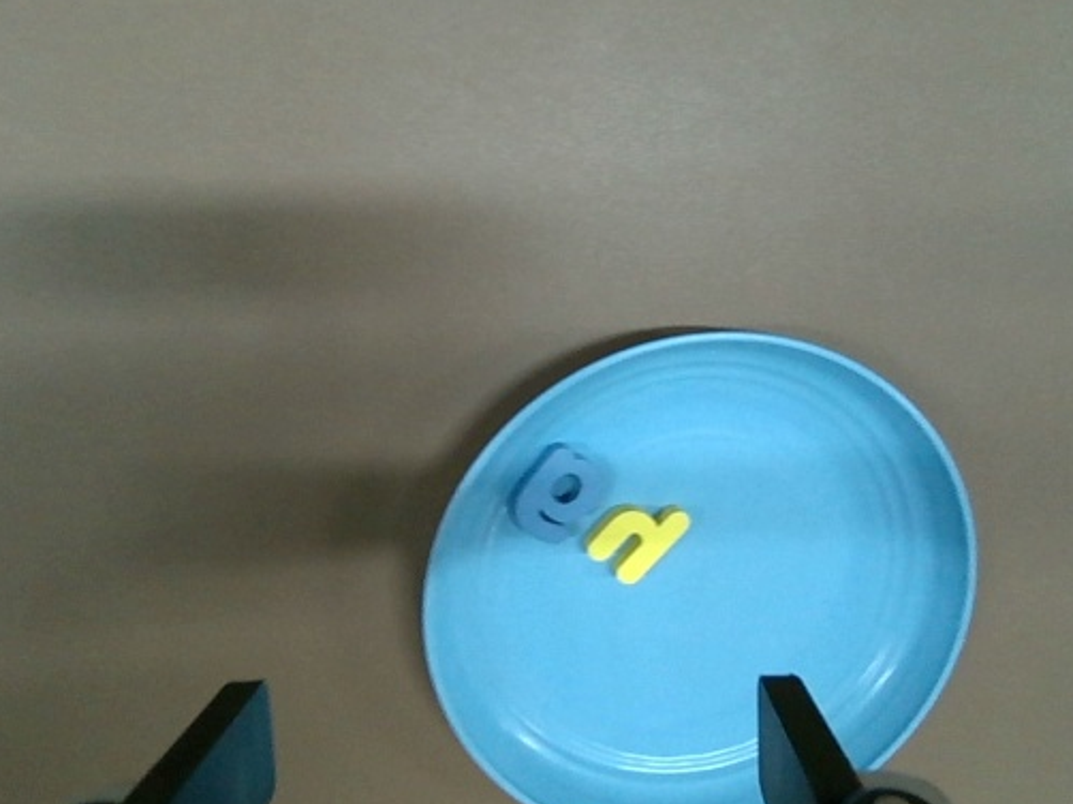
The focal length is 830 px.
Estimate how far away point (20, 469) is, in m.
0.270
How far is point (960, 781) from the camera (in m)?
0.348
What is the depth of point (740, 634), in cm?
31.3
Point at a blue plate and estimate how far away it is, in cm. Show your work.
Location: (823, 580)
Endpoints: (450, 724), (946, 447)
Size in pixels = √((946 − 450)² + (724 − 447)²) = 568 px
Actual size ≈ 19.5 cm
Depth = focal length × actual size ÷ size in pixels = 830 × 19.5 ÷ 568 = 28.5 cm
